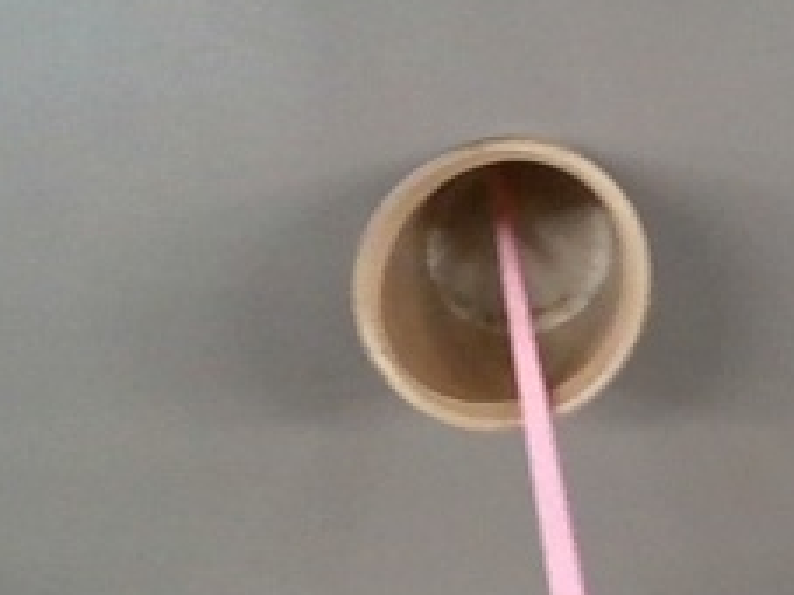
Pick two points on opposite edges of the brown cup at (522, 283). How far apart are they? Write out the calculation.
Physical span ≈ 8.2 cm
Endpoints: (355, 283), (648, 283)
Apparent span = 648 − 355 = 293 px
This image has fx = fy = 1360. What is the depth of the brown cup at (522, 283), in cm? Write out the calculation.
Distance = focal length × physical span ÷ apparent span = 1360 × 8.2 ÷ 293 = 38.1 cm
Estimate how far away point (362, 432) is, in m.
0.511
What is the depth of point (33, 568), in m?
0.525
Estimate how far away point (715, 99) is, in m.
0.485
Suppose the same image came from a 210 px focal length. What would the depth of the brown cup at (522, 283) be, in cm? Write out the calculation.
Distance = focal length × physical span ÷ apparent span = 210 × 8.2 ÷ 293 = 5.9 cm
